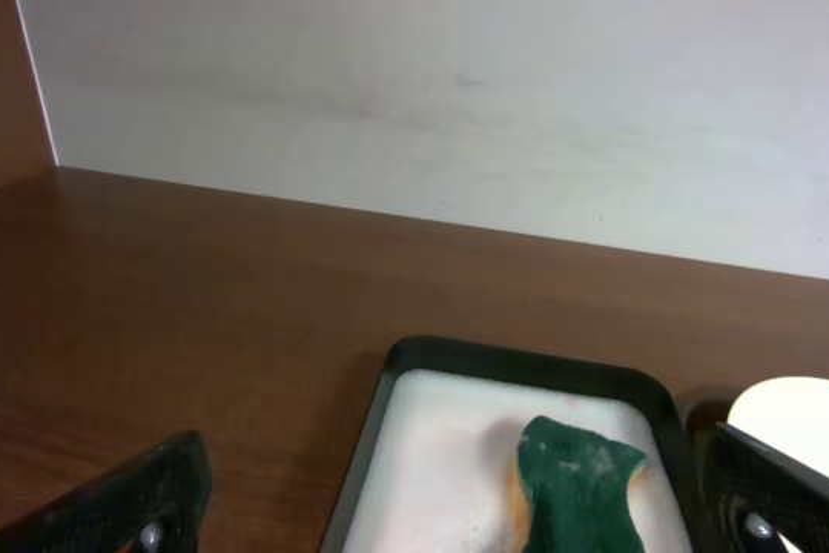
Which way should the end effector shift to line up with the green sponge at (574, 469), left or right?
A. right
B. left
A
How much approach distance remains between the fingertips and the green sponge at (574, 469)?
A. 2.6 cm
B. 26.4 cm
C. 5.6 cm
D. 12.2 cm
D
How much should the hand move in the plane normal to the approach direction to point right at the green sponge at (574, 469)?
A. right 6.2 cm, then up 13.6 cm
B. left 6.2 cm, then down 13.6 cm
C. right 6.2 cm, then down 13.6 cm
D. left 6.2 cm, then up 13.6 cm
C
